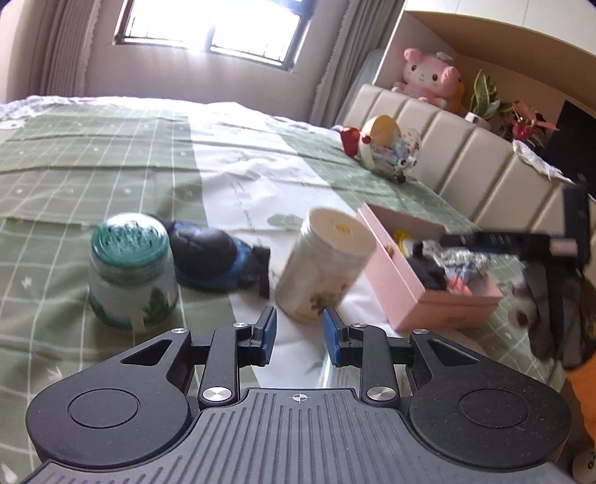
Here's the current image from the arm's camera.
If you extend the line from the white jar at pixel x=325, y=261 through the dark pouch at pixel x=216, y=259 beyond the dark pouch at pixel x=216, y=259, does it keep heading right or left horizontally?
left
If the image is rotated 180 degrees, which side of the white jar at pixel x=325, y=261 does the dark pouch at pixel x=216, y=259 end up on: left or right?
right
